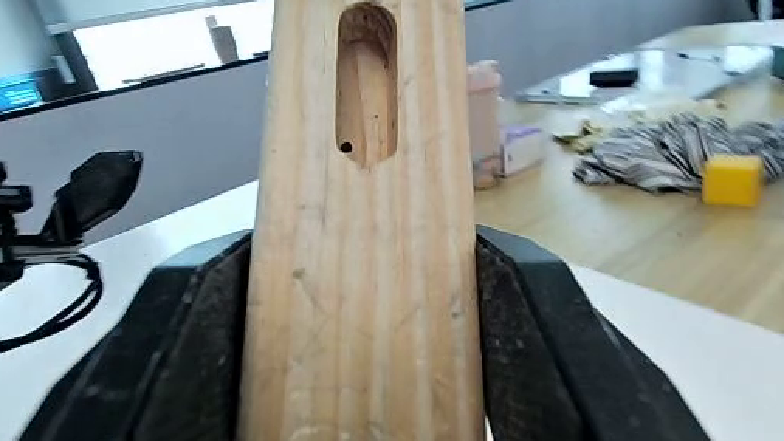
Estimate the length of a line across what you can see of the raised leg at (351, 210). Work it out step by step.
Real size ≈ 3.9 cm
Edges: (256, 210), (473, 210)
Apparent size = 473 - 256 = 217 px
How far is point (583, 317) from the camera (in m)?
0.061
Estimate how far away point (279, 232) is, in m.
0.081
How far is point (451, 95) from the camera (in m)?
0.091
